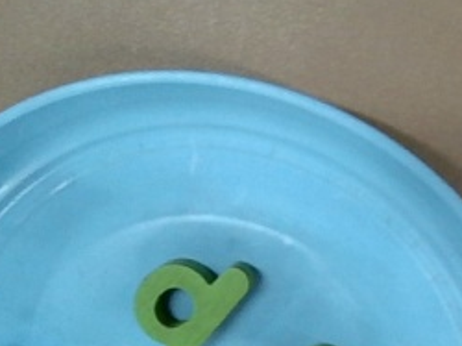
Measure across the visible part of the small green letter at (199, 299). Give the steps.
Real size ~ 2.3 cm
Edges: (162, 267), (223, 320)
Apparent size = sqrt((223 - 162)**2 + (320 - 267)**2) = 81 px
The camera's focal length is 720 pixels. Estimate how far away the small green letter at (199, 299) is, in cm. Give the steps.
Depth = focal length * real size / apparent size = 720 * 2.3 / 81 = 20.4 cm
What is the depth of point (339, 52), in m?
0.195
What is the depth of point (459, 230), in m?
0.175
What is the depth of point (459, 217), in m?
0.170
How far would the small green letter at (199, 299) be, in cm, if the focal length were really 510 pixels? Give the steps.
Depth = focal length * real size / apparent size = 510 * 2.3 / 81 = 14.5 cm
